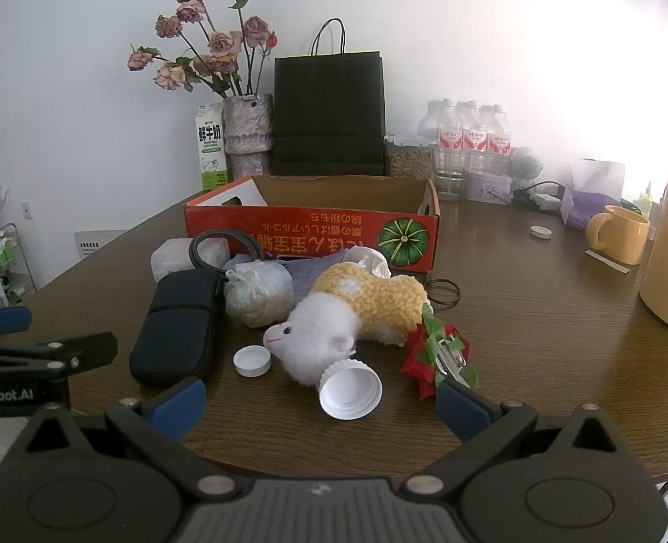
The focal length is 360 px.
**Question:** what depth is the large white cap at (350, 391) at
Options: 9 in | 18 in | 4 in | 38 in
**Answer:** 9 in

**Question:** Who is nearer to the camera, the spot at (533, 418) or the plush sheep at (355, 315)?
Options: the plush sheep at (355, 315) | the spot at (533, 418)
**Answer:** the spot at (533, 418)

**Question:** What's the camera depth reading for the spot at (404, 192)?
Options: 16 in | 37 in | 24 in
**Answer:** 24 in

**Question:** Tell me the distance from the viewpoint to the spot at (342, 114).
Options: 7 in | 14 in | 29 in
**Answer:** 29 in

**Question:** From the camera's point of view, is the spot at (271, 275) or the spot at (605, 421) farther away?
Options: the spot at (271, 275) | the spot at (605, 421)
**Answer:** the spot at (271, 275)

